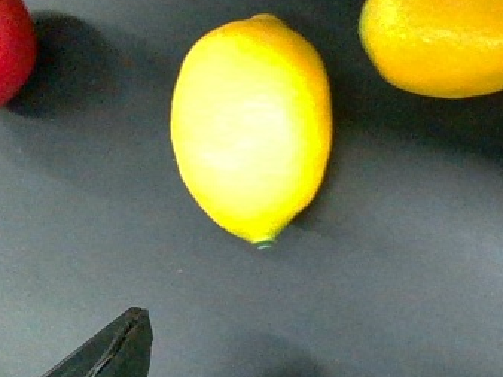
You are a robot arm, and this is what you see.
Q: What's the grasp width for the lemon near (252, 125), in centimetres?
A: approximately 6.3cm
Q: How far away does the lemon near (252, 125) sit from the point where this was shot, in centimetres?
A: approximately 21.9cm
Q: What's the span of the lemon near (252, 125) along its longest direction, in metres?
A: approximately 0.089m
